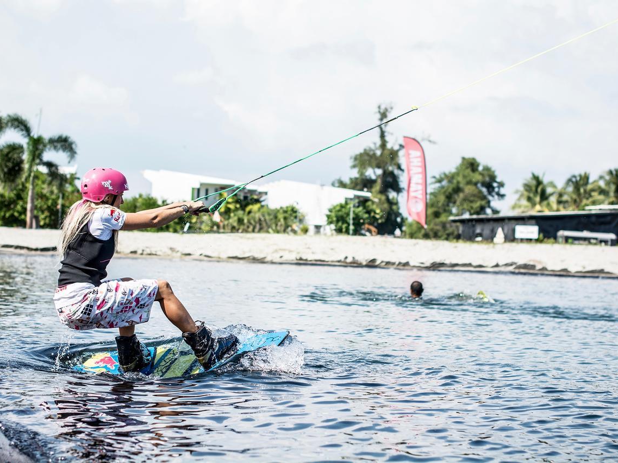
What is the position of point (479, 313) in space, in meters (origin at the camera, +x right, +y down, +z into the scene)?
(3.61, 1.74, 14.91)

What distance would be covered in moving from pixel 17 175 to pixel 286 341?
36.7 metres

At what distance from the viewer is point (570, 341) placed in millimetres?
11075

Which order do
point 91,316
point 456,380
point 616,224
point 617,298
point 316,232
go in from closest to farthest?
point 91,316
point 456,380
point 617,298
point 616,224
point 316,232

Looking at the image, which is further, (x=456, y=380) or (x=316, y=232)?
(x=316, y=232)

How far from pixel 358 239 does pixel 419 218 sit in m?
3.51

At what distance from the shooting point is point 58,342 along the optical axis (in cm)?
879

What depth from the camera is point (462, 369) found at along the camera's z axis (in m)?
8.03

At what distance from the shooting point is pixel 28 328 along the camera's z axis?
9.85 m

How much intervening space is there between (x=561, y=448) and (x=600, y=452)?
0.26 m

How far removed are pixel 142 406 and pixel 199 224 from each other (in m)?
35.5

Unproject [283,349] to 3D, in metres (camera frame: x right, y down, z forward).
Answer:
(-0.27, 1.26, 7.46)

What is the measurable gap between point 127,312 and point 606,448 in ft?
13.1

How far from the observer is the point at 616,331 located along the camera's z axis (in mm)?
12636

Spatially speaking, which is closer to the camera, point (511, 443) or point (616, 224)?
point (511, 443)

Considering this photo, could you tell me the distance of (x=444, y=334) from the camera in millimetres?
11338

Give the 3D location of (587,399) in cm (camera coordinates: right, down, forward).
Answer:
(263, 159, 667)

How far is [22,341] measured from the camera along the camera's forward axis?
8.68 m

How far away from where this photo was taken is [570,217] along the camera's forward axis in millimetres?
48048

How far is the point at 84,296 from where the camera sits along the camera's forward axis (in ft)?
19.5

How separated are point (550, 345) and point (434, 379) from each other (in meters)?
3.82

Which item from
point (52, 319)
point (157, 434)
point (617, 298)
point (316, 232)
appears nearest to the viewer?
point (157, 434)
